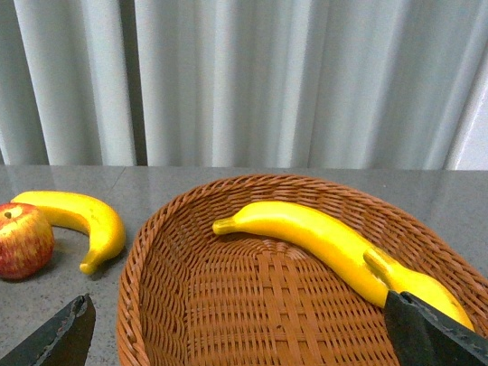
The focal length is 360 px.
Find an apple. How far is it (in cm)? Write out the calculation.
Pixel: (13, 237)
Edge pixels: (1, 204), (26, 277)
Span in the image = √((26 - 1)² + (277 - 204)²) = 77 px
True span ≈ 7.7 cm
Distance = focal length · true span / span in the image = 360 · 7.7 / 77 = 36.0 cm
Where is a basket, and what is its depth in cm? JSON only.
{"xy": [244, 336], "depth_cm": 28.0}
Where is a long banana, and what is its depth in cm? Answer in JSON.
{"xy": [362, 264], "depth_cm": 30.6}
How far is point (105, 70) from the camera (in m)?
0.559
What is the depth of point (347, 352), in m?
0.265
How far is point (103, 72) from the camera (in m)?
0.562
